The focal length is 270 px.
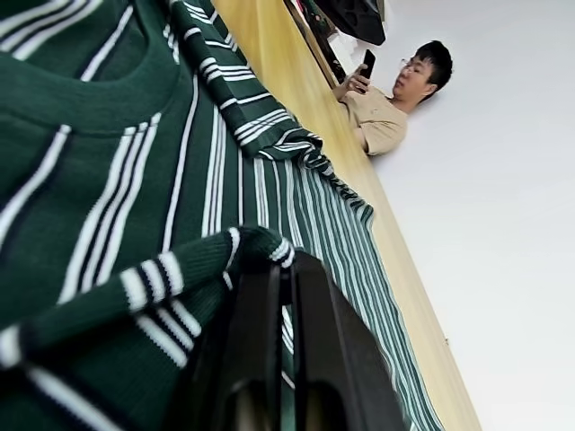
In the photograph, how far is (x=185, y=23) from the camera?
161mm

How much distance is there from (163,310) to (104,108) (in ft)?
0.246

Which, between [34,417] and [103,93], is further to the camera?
[103,93]

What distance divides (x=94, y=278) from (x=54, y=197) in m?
0.025

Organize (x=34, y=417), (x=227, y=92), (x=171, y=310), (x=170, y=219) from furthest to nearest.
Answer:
(x=227, y=92) → (x=170, y=219) → (x=171, y=310) → (x=34, y=417)

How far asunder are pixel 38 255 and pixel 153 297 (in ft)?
0.094

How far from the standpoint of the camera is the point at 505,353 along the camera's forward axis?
0.589 metres

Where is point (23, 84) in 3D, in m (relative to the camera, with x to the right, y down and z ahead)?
(-0.076, -0.042, 0.076)

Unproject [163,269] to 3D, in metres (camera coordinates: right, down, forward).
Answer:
(-0.034, 0.010, 0.075)

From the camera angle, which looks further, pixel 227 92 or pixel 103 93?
pixel 227 92

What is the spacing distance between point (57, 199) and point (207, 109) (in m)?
0.103

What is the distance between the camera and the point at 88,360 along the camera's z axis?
0.062 metres

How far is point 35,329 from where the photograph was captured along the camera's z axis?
0.056m

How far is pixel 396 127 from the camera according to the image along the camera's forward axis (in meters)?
1.053

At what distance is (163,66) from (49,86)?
0.197 feet

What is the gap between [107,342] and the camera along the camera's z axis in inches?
2.59

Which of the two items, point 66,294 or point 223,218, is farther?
point 223,218

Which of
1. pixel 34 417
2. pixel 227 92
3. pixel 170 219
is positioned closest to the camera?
pixel 34 417

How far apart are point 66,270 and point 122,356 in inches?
1.05

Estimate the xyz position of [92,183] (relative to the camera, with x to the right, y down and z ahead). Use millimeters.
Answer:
(-60, -15, 84)

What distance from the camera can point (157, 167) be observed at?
0.353 ft

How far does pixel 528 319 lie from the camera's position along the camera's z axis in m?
0.593

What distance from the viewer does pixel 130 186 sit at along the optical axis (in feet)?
0.311
